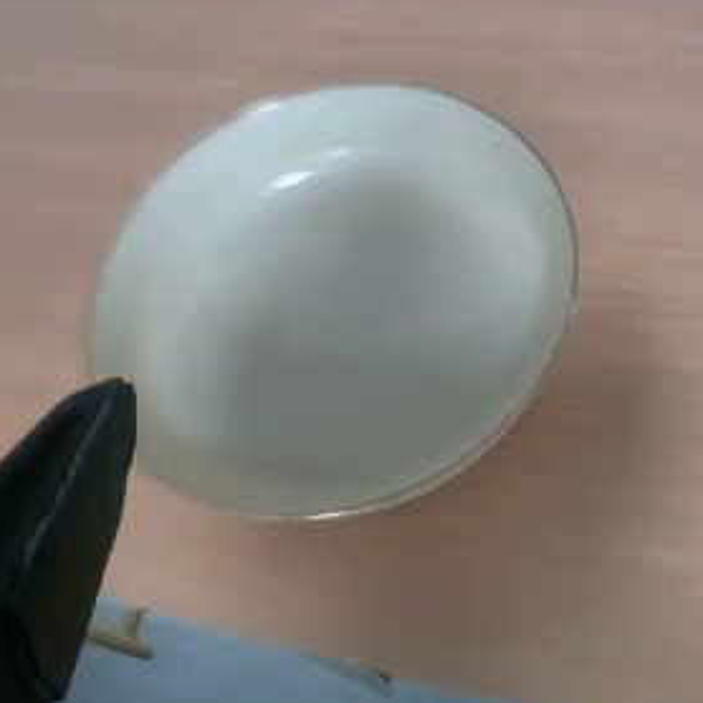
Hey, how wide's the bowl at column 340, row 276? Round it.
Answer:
approx. 13 cm
